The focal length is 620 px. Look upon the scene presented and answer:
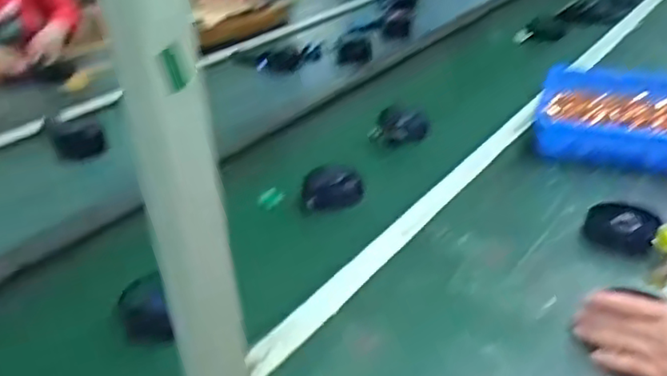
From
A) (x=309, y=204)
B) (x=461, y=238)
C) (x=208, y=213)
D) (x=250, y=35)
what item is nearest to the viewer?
(x=208, y=213)

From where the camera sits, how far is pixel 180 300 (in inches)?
19.33

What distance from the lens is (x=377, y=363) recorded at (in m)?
0.572

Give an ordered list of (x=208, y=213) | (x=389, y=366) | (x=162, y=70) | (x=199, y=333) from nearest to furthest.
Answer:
(x=162, y=70) → (x=208, y=213) → (x=199, y=333) → (x=389, y=366)

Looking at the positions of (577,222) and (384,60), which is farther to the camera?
(384,60)

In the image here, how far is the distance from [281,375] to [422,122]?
0.623m

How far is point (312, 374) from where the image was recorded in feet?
1.838

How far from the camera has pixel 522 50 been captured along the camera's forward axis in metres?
1.547

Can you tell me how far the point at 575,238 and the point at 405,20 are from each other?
1.058 m

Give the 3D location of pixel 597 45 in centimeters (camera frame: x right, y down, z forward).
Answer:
(63.8, -34.5, 148.8)

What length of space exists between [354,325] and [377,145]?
47.0 centimetres

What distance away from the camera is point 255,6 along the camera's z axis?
1.788m

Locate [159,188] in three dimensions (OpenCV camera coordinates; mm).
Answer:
(-122, 0, 433)

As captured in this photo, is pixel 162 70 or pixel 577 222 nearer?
pixel 162 70

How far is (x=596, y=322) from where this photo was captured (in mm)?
580

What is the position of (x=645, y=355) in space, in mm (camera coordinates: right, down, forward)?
(274, 147, 541)

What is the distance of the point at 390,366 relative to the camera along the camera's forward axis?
568mm

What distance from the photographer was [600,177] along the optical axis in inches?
33.64

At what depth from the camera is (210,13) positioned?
1.801 m

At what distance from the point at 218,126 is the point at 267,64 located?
229 mm

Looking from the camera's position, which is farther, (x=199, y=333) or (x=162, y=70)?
(x=199, y=333)

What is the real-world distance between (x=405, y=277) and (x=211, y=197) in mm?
292

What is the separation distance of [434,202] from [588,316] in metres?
0.257
